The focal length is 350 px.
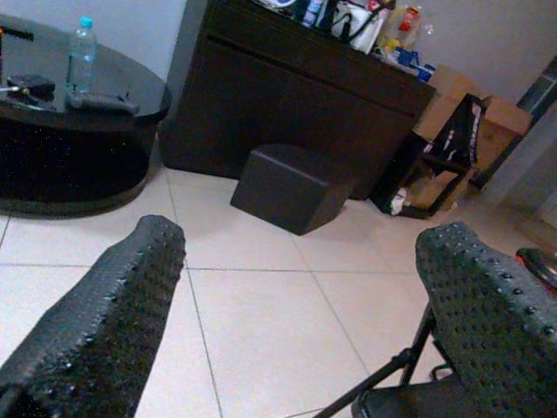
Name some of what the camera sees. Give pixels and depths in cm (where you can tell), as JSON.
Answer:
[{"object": "dark cabinet", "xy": [297, 86]}, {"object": "bottle", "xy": [81, 53], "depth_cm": 100.3}]

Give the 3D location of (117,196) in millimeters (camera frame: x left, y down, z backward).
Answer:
(573, -31, -1263)

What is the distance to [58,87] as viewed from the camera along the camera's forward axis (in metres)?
1.051

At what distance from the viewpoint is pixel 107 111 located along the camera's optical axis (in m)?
1.042

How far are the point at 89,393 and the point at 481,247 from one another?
8.4 centimetres

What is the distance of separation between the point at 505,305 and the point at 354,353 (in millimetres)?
1277

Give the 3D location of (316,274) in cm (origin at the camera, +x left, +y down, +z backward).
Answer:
(-16.5, 29.6, -149.5)

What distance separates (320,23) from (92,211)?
4.476 ft

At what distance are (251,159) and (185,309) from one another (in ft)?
2.275

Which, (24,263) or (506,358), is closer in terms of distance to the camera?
(506,358)

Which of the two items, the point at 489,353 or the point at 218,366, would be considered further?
the point at 218,366

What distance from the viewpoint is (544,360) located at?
0.198 feet

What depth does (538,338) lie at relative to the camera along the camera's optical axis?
6.1cm

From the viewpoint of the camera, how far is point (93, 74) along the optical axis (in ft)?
3.964

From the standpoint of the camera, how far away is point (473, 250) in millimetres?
80

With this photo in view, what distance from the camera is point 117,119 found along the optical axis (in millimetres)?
1049

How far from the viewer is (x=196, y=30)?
1.413m

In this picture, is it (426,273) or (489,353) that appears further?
(426,273)
